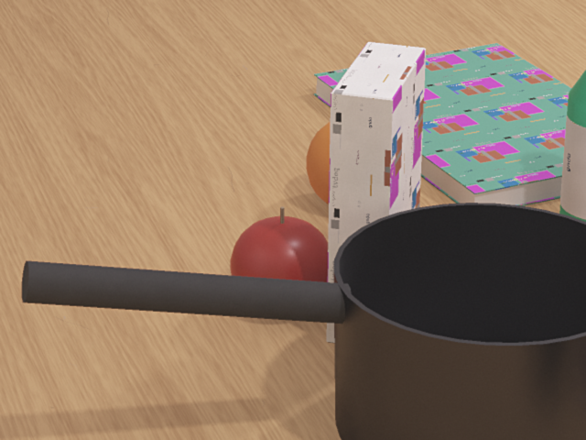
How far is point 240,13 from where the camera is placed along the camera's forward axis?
5.598 feet

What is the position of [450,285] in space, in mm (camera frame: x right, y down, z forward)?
(93, 39, 1146)

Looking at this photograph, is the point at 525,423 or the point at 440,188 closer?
the point at 525,423

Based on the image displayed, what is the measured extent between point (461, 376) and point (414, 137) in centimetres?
22.3

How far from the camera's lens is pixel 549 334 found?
1.144 metres

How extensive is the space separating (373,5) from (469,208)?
628mm

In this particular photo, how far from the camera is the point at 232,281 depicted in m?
1.014

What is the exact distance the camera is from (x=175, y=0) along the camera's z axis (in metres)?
1.736

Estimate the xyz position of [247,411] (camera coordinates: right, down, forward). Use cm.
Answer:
(-2.6, 10.8, 110.0)

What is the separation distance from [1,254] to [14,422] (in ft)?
0.697

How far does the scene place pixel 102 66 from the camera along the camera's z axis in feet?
5.205

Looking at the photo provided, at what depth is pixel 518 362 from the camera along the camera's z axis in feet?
3.216

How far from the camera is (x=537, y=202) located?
1.354 meters

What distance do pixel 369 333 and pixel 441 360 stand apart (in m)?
0.045

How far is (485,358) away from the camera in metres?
0.980

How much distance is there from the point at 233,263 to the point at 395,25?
1.789 feet

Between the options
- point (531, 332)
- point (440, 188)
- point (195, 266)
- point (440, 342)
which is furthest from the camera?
point (440, 188)

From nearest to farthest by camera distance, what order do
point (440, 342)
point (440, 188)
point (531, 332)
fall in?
point (440, 342) → point (531, 332) → point (440, 188)

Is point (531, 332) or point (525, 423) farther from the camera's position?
point (531, 332)

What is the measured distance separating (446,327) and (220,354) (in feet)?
0.444

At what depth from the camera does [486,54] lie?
5.145 ft

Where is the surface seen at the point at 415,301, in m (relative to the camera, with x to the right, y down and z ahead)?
(0.072, 0.048, 1.142)
